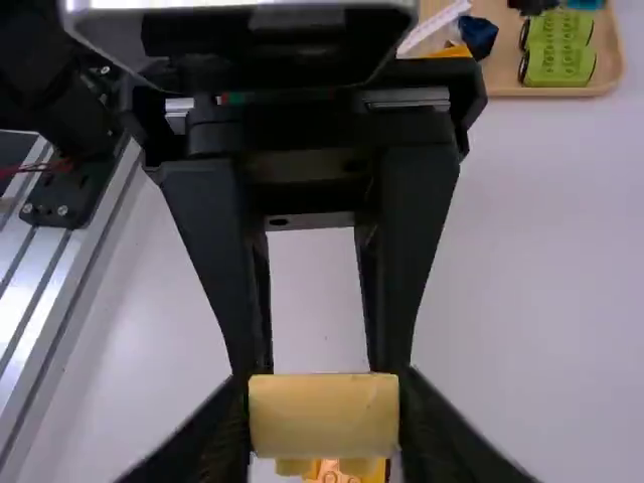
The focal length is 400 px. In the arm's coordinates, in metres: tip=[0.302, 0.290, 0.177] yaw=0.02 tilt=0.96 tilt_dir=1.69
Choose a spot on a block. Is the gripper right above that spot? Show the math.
Block: at (324, 416)
Where the gripper would land: (326, 390)
Gap right in the picture ≈ 0.001 m
Gap up in the picture ≈ -0.007 m
Picture right, in the arm's axes = (cos(yaw), sin(yaw)) = (cos(0.02), sin(0.02)) = (1.000, 0.020)
Picture up, in the arm's axes = (-sin(yaw), cos(yaw)) = (-0.020, 1.000)
Move = gap right × picture right + gap up × picture up = 0.001 × (1.000, 0.020) + (-0.007) × (-0.020, 1.000) = (0.001, -0.007) m
New position = tip + move = (0.302, 0.290) + (0.001, -0.007) = (0.303, 0.283) m
Distance to move = √(0.001² + (-0.007)²) = 0.007 m
Lined up (within 0.02 m)? 0.007 < 0.02, so yes
